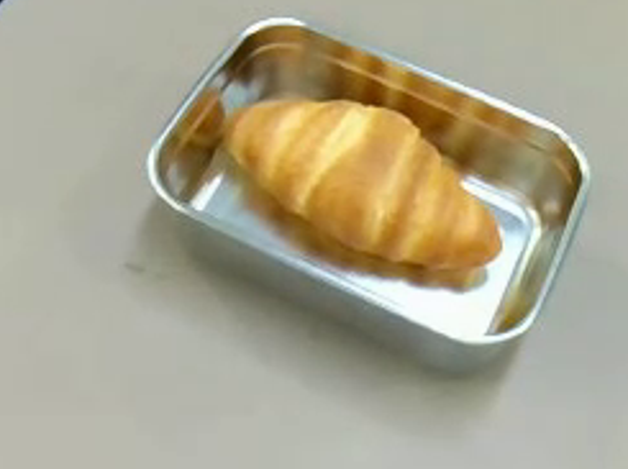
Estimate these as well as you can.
Does the croissant seen at x=349, y=167 have a width smaller than 15 cm?
1: Yes
2: No
1: Yes
Which is it in the photo: is the croissant seen at x=349, y=167 to the left or to the right of the tray seen at x=521, y=162?
1: right
2: left
2: left
